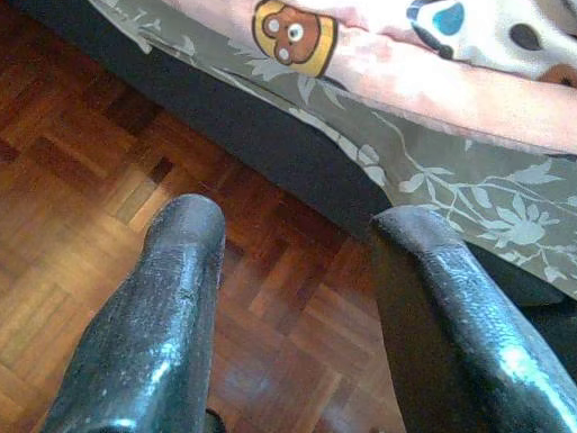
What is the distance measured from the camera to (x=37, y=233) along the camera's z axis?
2.280ft

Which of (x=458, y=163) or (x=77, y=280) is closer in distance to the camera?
(x=458, y=163)

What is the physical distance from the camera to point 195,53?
50.7cm

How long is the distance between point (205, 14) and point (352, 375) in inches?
22.47

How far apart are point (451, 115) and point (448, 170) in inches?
5.05

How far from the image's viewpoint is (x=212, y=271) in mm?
79

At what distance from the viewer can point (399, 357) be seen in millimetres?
86

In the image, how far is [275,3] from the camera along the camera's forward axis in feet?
1.151

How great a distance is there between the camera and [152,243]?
0.258 feet

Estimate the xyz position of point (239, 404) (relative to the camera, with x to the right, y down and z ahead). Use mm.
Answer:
(-76, 282, 687)

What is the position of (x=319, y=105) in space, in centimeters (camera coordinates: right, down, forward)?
(3.2, -11.7, 47.6)

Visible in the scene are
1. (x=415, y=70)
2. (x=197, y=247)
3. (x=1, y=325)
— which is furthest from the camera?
(x=1, y=325)

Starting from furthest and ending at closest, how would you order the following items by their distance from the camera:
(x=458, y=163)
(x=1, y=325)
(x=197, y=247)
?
(x=1, y=325) → (x=458, y=163) → (x=197, y=247)

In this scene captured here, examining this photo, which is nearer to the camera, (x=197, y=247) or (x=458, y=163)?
(x=197, y=247)

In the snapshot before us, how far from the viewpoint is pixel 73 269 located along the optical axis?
2.260 ft

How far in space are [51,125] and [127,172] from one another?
0.163 m

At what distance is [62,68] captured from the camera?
0.791 meters

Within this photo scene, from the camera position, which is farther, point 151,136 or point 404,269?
point 151,136

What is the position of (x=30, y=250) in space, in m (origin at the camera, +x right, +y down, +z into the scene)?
(-0.402, 0.053, 0.685)

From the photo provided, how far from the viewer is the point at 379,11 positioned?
331 millimetres

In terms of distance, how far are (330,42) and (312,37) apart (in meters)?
0.015

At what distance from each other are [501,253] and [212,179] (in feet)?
1.515

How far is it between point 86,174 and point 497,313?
0.774m
